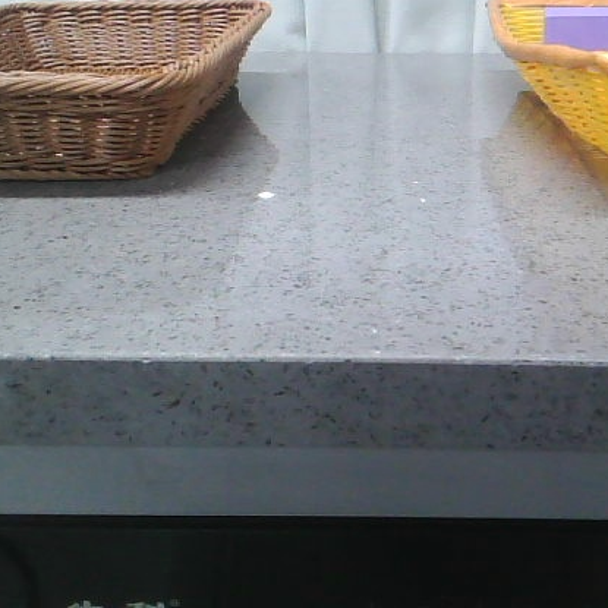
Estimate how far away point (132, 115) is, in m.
0.37
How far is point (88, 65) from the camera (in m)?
0.67
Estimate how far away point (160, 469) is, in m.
0.29
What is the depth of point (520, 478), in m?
0.29
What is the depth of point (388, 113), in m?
0.90
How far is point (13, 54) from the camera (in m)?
0.63
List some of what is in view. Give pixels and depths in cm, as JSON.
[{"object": "brown wicker basket", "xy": [27, 88], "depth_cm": 35.9}, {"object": "purple box", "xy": [588, 27], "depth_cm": 56.8}]
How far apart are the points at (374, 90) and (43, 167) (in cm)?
51.0
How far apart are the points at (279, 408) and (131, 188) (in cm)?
21.4
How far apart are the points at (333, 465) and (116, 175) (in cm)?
22.1
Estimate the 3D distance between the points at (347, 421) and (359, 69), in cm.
64.4
